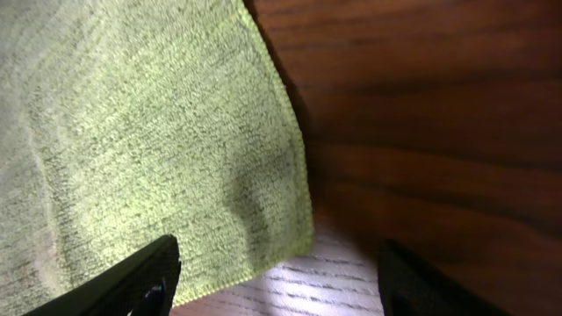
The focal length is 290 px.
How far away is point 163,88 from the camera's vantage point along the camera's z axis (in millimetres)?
130

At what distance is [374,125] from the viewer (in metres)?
0.09

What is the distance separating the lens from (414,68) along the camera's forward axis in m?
0.09

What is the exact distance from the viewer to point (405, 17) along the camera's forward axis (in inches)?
3.51

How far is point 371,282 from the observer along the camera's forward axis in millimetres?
97

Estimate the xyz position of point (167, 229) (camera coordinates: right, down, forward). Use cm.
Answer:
(-5.2, 3.4, 13.3)

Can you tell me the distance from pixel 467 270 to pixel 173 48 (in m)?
0.14

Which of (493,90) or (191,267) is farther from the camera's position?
(191,267)

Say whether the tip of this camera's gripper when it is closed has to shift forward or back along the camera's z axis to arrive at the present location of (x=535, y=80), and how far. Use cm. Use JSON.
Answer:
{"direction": "back", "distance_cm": 1.8}

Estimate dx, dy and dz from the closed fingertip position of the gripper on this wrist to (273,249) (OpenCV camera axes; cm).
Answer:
(-0.2, 0.1, 1.6)

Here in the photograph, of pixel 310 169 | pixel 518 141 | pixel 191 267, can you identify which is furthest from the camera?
pixel 191 267

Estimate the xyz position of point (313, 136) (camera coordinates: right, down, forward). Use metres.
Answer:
(0.013, -0.007, 0.103)

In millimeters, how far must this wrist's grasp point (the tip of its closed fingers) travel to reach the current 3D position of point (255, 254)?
22

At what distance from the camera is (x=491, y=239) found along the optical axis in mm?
82

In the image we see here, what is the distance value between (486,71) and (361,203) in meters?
0.05

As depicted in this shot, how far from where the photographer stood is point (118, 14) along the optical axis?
0.14m

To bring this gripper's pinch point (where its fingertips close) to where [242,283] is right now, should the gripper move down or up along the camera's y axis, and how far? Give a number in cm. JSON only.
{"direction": "down", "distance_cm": 1.8}

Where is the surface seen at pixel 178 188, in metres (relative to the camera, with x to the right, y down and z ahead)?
(-0.045, 0.014, 0.129)

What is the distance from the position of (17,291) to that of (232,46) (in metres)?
0.22

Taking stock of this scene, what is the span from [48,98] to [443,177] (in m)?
0.21

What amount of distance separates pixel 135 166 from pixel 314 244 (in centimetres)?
9.4

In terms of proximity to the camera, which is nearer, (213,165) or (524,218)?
(524,218)

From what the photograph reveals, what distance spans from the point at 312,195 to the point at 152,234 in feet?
0.28

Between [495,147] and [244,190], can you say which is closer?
[495,147]

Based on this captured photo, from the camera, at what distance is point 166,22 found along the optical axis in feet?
0.42

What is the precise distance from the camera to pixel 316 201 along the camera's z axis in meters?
0.10

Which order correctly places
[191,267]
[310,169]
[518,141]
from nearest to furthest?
[518,141] → [310,169] → [191,267]
